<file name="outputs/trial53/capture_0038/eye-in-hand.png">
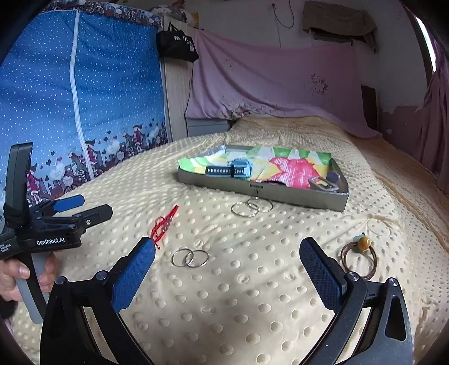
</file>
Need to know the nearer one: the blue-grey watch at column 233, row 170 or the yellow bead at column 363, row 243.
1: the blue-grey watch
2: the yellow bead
2
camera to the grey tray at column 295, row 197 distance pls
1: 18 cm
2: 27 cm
2
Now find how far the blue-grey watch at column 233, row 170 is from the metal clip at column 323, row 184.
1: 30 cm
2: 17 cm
2
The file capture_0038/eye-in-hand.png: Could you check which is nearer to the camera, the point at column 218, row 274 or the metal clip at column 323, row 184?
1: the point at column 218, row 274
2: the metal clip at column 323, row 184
1
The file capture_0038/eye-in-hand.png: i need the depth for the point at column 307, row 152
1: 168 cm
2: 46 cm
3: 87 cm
2
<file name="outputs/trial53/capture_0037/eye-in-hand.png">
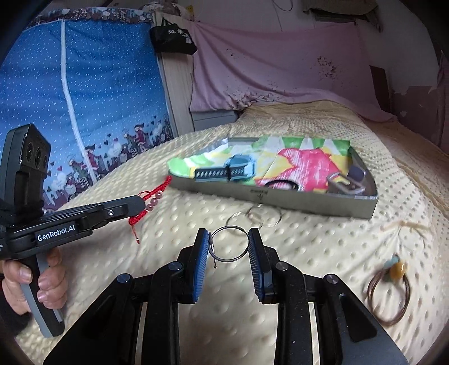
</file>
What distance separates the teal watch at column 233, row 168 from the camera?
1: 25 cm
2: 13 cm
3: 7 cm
1
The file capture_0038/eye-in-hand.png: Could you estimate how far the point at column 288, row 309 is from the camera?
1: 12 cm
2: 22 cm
1
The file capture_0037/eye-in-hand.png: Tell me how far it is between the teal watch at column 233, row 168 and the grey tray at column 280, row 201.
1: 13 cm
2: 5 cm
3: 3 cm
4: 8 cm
4
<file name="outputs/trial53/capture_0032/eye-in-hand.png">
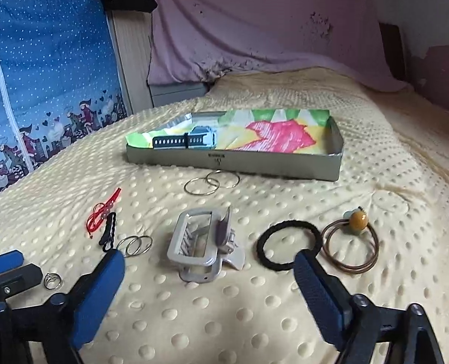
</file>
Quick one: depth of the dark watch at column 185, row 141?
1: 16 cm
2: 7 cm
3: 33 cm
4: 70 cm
3
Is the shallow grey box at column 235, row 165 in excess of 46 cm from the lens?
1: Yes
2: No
2
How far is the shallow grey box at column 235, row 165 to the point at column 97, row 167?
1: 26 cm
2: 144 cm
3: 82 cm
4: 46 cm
1
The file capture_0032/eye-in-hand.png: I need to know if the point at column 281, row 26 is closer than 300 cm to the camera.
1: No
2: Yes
2
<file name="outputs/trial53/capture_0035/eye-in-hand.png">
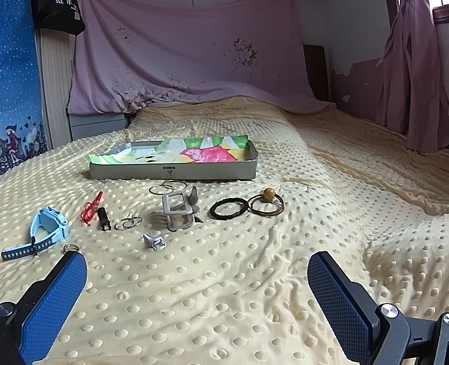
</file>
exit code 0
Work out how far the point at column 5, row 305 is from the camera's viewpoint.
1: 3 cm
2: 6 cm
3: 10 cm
2
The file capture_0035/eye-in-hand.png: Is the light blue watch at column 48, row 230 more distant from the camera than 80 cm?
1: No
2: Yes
1
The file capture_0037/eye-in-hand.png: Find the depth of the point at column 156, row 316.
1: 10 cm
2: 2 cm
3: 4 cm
3
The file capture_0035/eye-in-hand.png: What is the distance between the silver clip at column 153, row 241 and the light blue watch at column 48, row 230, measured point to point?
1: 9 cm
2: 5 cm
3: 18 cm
3
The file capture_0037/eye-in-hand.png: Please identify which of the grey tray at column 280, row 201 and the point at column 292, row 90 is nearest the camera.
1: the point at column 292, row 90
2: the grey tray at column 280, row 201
2
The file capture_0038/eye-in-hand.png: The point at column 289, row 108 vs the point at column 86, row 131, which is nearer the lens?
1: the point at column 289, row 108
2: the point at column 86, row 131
2
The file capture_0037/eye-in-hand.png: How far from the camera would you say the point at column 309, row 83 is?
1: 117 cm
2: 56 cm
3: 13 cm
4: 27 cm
1
